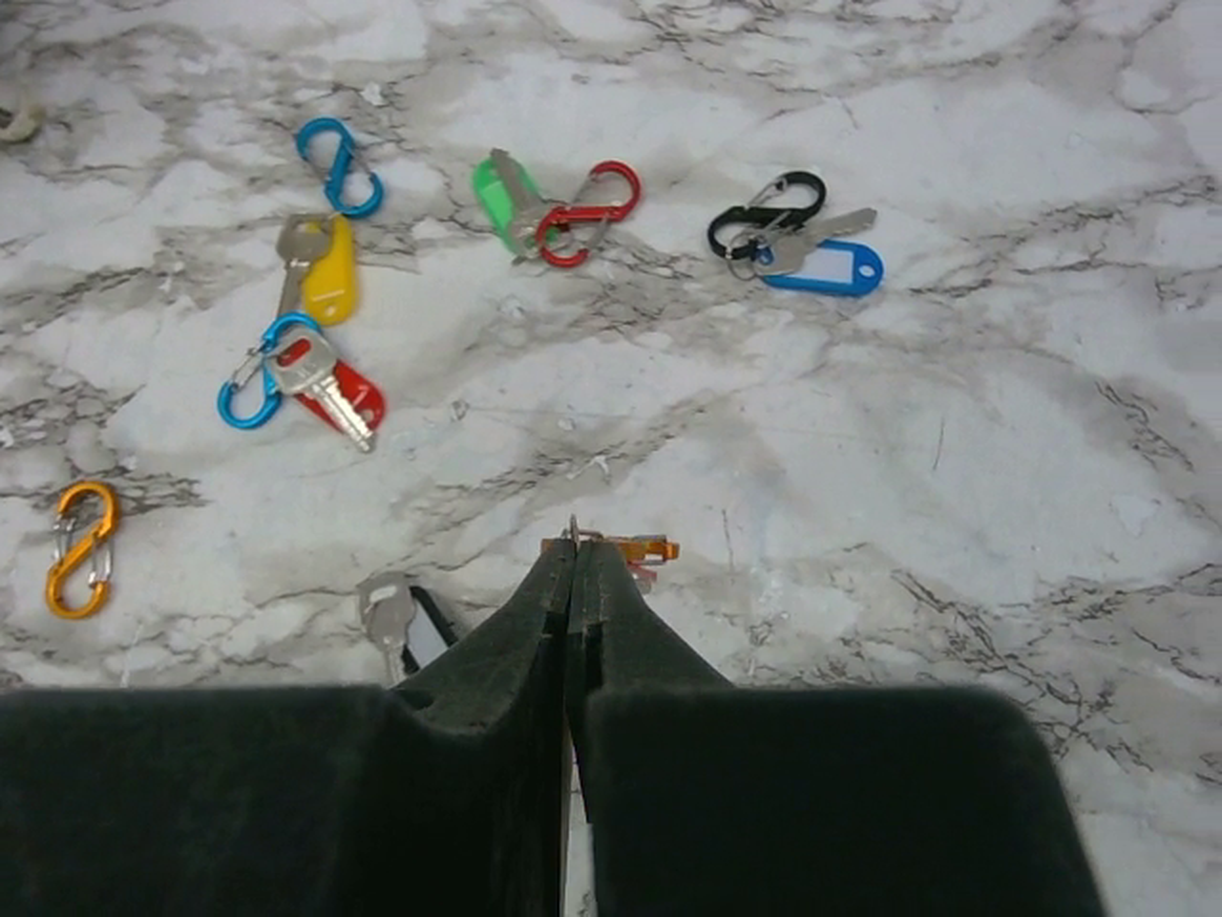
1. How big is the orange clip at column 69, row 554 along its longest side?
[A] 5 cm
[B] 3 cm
A
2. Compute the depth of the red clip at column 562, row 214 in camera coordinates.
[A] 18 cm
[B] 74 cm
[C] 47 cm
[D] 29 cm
D
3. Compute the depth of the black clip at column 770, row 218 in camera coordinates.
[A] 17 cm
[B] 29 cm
B
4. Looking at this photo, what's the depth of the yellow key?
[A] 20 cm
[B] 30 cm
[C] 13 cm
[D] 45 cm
B
